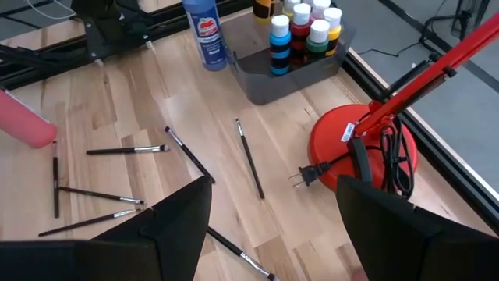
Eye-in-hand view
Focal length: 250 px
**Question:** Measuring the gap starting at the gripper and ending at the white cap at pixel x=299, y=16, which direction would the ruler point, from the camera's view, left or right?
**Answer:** Right

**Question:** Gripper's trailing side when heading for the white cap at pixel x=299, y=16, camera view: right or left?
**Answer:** Left

